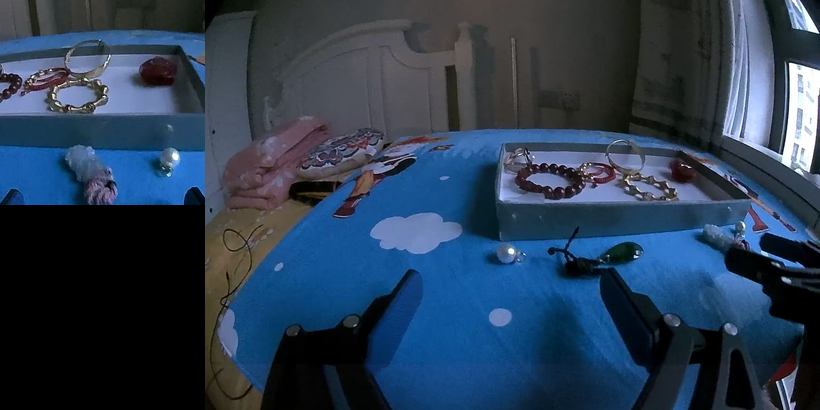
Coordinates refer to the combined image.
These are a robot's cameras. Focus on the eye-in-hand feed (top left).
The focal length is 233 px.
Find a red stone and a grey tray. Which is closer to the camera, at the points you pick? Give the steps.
Red stone: at (158, 70), depth ≈ 24.0 cm
Grey tray: at (66, 130), depth ≈ 16.8 cm
Comparison: 16.8 < 24.0
Closer: grey tray
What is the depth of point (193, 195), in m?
0.101
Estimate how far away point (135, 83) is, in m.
0.258
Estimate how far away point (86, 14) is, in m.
0.919
